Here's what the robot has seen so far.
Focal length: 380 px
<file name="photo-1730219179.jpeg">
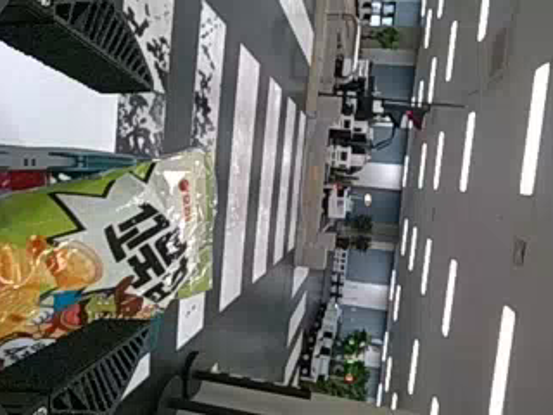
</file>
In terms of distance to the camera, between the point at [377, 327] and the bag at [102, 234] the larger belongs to the point at [377, 327].
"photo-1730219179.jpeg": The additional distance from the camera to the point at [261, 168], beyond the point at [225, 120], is 1.1 metres.
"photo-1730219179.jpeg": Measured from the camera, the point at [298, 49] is 5.1 metres away.
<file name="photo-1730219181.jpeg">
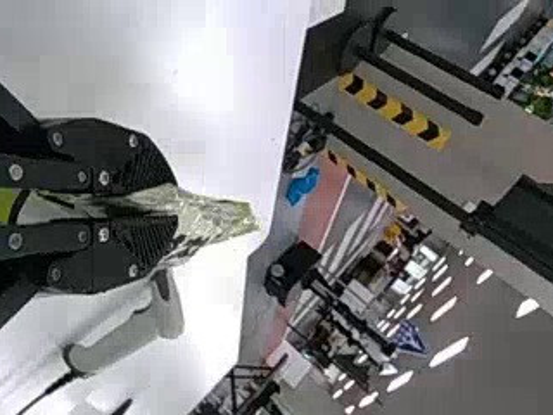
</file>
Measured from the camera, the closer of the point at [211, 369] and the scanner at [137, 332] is the scanner at [137, 332].
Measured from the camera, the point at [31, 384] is 0.5 metres away.
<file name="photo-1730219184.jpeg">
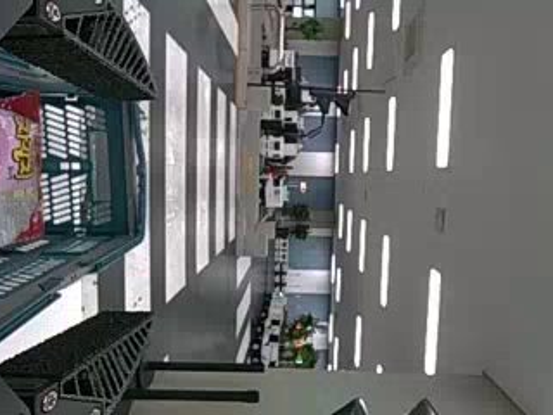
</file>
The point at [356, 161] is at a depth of 9.8 metres.
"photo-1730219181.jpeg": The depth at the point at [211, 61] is 0.4 metres.
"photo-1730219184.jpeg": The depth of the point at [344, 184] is 12.0 metres.
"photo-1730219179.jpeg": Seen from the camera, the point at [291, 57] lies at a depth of 4.8 metres.
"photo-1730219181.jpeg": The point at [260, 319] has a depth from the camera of 5.1 metres.
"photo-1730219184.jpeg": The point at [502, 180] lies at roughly 2.8 metres from the camera.
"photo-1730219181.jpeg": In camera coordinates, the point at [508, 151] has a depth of 2.2 metres.
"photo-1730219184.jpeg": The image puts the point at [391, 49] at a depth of 6.6 metres.
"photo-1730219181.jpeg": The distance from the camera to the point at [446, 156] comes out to 2.2 metres.
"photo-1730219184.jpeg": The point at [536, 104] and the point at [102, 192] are 2.9 metres apart.
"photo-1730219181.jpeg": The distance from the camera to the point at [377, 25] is 2.4 metres.
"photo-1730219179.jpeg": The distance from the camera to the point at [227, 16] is 2.7 metres.
